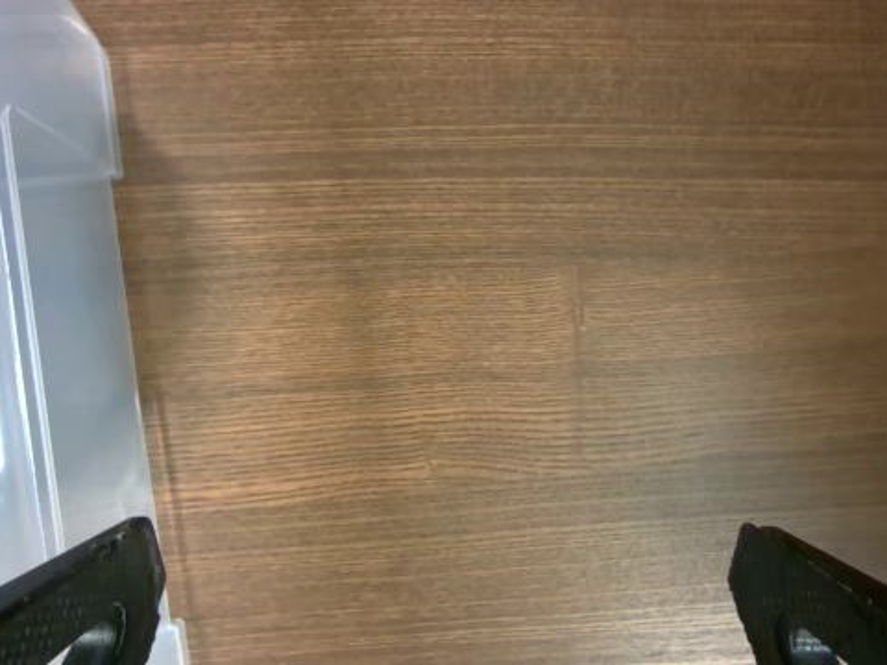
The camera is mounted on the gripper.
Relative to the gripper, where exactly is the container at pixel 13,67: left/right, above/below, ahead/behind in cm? left: 12.6, up: 6.9, forward: 10.9
